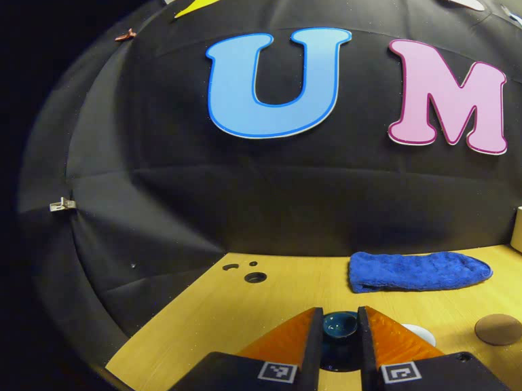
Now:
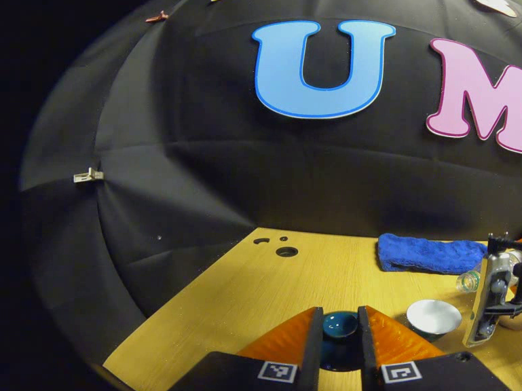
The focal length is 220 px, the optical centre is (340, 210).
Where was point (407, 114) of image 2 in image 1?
[367, 124]
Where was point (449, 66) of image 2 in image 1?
[410, 68]
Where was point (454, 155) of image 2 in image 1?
[422, 164]
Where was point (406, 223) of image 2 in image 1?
[378, 239]
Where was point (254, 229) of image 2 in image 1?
[224, 254]
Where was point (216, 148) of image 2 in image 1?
[177, 173]
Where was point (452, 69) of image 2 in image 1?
[413, 71]
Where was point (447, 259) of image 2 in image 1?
[424, 275]
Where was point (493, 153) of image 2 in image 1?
[465, 157]
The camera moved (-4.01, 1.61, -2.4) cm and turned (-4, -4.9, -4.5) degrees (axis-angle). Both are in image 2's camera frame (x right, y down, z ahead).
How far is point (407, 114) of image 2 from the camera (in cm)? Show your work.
In image 1: (367, 124)
Lens distortion: too large to triangulate
Depth by eye ≈ 43.5 cm
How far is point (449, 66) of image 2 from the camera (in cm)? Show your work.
In image 1: (410, 68)
Lens distortion: too large to triangulate
Depth by eye ≈ 36.3 cm
